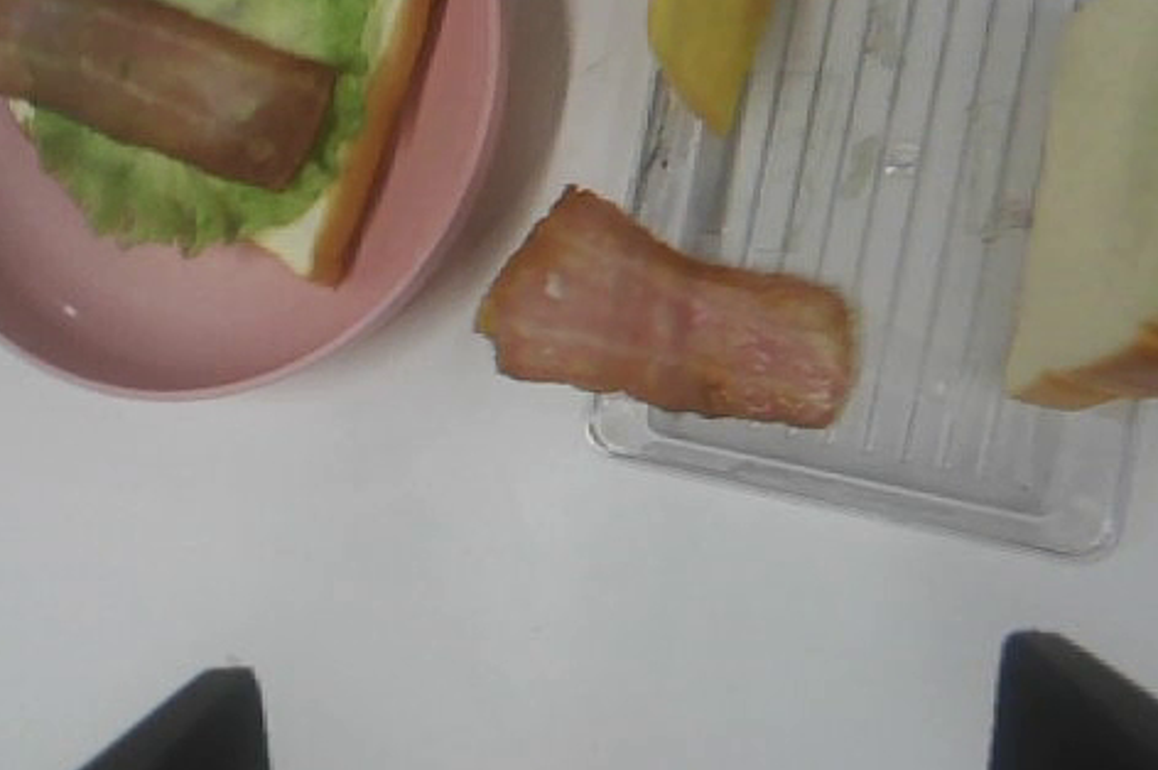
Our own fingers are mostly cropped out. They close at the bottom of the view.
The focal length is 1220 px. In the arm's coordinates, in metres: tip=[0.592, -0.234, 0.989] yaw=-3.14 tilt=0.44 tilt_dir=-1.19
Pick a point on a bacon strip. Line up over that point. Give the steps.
Bacon strip: pixel (599, 310)
Where the gripper would land: (727, 561)
Offset right in the image ≈ -0.028 m
Offset up in the image ≈ 0.064 m
Image right, in the arm's axes = (cos(yaw), sin(yaw)) = (cos(-3.14), sin(-3.14)) = (-1.000, -0.002)
Image up, in the arm's axes = (-sin(yaw), cos(yaw)) = (0.002, -1.000)
Move = offset right · image right + offset up · image up = -0.028 · (-1.000, -0.002) + 0.064 · (0.002, -1.000) = (0.028, -0.064) m
Target = tip + move = (0.592, -0.234) + (0.028, -0.064) = (0.620, -0.298) m
Distance to move = √(0.028² + (-0.064)²) = 0.070 m
Lined up before the move (within 0.02 m)? 0.070 ≥ 0.02, so no
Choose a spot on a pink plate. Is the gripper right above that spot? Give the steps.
Pink plate: pixel (153, 322)
Where the gripper would land: (727, 561)
Offset right in the image ≈ -0.181 m
Offset up in the image ≈ 0.070 m
Image right, in the arm's axes = (cos(yaw), sin(yaw)) = (cos(-3.14), sin(-3.14)) = (-1.000, -0.002)
Image up, in the arm's axes = (-sin(yaw), cos(yaw)) = (0.002, -1.000)
Move = offset right · image right + offset up · image up = -0.181 · (-1.000, -0.002) + 0.070 · (0.002, -1.000) = (0.181, -0.070) m
Target = tip + move = (0.592, -0.234) + (0.181, -0.070) = (0.773, -0.304) m
Distance to move = √(0.181² + (-0.070)²) = 0.194 m
Lined up (within 0.02 m)? 0.194 ≥ 0.02, so no
